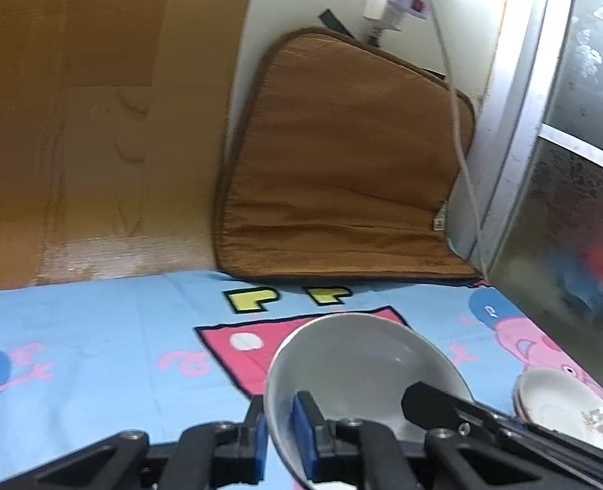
Is point x=31, y=55 nearer to the camera than point x=355, y=75, or the other way round?
Options: point x=355, y=75 | point x=31, y=55
Answer: point x=31, y=55
How far does point x=15, y=279 lie from the point of view of this shot?
Options: 77.5 cm | 35.3 cm
Answer: 35.3 cm
Relative to point x=12, y=472, how far back does point x=13, y=133 sit?
Options: 32.5 cm | 8.3 cm | 16.4 cm | 4.2 cm
Answer: 16.4 cm
